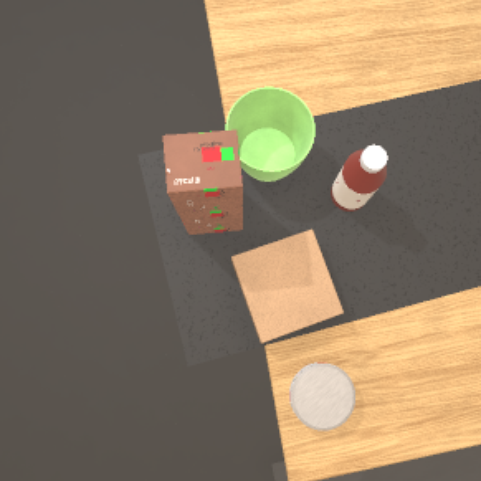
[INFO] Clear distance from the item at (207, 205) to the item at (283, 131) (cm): 0.8 centimetres
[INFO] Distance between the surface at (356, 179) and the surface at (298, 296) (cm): 16.8 centimetres
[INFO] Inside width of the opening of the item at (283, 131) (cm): 10.9 centimetres
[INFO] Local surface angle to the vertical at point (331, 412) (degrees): 90 degrees
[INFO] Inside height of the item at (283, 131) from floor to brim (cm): 9.2 centimetres
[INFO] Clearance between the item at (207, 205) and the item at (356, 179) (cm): 13.1 centimetres
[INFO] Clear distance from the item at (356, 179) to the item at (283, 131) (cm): 4.7 centimetres
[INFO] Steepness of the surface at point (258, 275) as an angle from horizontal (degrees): 0 degrees
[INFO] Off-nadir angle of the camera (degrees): 11 degrees
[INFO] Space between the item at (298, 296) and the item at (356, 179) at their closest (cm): 6.1 centimetres
